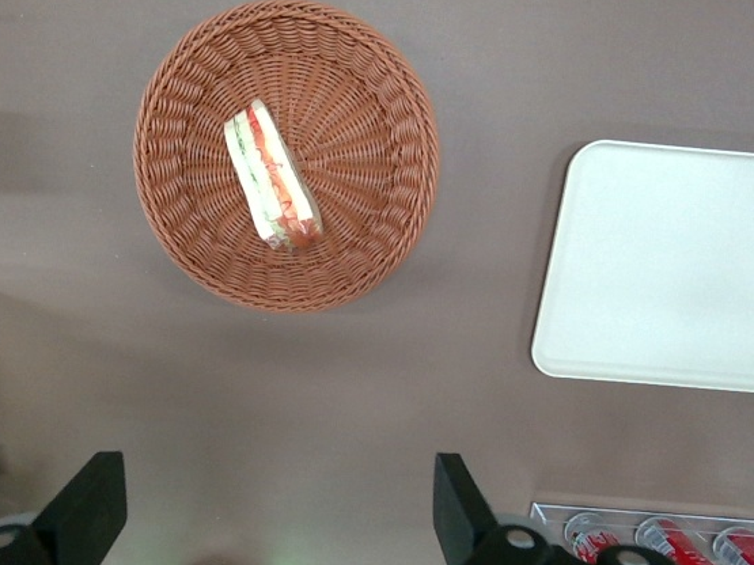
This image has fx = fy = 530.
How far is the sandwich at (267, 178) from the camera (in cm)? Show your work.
True size: about 5.0 cm
Edge pixels: (244, 190), (294, 166)
Size in pixels = sqrt((294 - 244)^2 + (190 - 166)^2) = 55 px
Distance from the camera = focal length * true size / size in pixels = 530 * 5.0 / 55 = 48.2 cm
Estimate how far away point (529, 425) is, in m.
0.64
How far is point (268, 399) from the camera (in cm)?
63.7
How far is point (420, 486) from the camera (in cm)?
66.6
